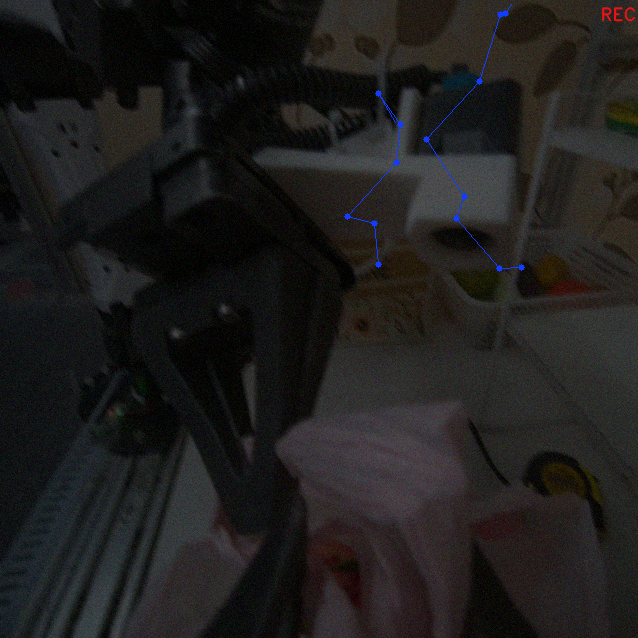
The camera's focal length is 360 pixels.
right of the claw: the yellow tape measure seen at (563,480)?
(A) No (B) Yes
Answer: B
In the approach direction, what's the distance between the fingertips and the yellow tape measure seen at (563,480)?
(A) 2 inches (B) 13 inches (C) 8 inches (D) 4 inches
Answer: C
